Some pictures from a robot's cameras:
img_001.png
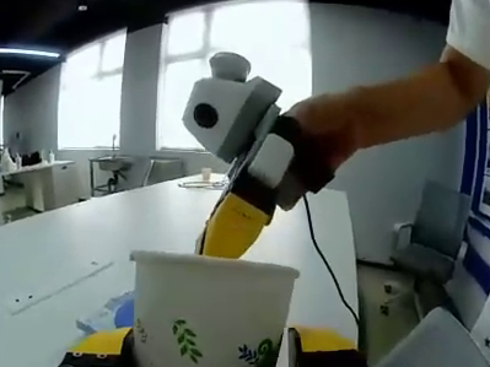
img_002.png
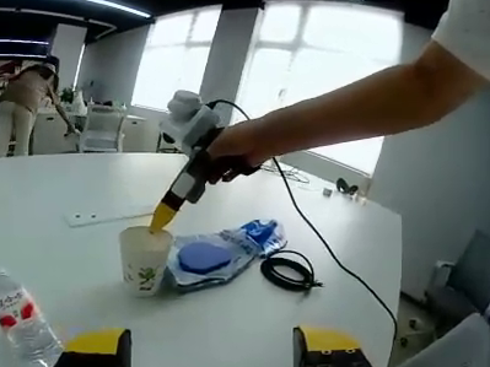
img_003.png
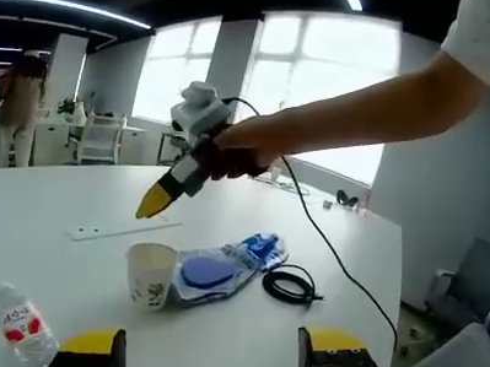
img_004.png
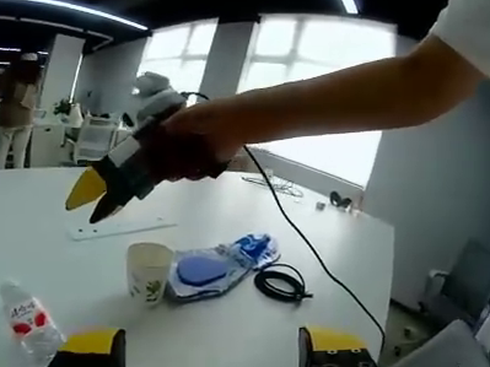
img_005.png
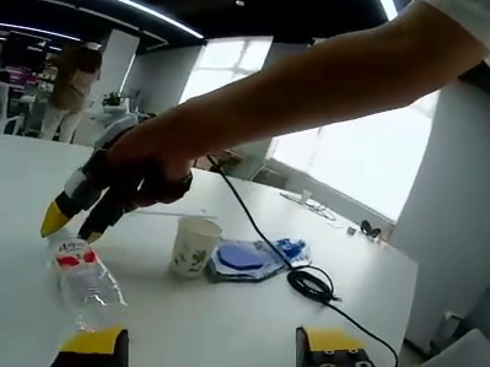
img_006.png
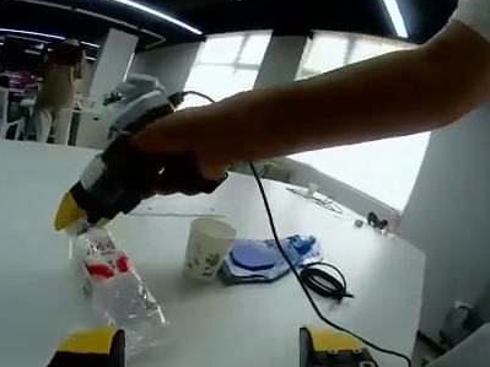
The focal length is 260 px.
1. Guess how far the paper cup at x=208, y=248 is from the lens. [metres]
The depth is 0.35 m.
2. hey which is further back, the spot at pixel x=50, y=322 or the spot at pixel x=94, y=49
The spot at pixel x=94, y=49.
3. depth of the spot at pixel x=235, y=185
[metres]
1.15 m, roughly.
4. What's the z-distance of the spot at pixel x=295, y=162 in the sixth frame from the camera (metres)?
Estimated at 2.99 m.
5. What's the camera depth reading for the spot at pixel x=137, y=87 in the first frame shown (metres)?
2.94 m or so.
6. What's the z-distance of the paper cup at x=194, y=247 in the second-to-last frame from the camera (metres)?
Roughly 0.35 m from the viewpoint.
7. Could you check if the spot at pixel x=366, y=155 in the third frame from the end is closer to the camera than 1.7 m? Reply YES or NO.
NO
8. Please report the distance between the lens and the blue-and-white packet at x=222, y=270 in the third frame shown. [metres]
Its depth is about 0.46 m.
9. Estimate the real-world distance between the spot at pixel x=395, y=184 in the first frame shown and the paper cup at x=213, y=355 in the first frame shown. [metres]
Looks like 2.51 m.
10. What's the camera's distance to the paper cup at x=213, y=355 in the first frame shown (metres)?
Estimated at 0.06 m.
